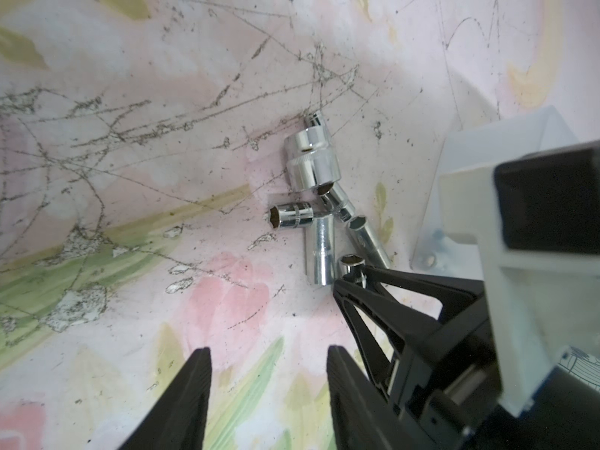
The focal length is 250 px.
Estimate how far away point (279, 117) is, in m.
0.16
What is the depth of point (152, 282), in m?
0.14
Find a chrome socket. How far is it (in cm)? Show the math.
Position in the image: (292, 214)
Edges: (267, 219), (313, 212)
Size in pixels = √((313 − 267)² + (219 − 212)²) = 47 px
Real size ≈ 3.0 cm
Depth = focal length × real size ÷ size in pixels = 250 × 3.0 ÷ 47 = 16.0 cm
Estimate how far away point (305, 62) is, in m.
0.17
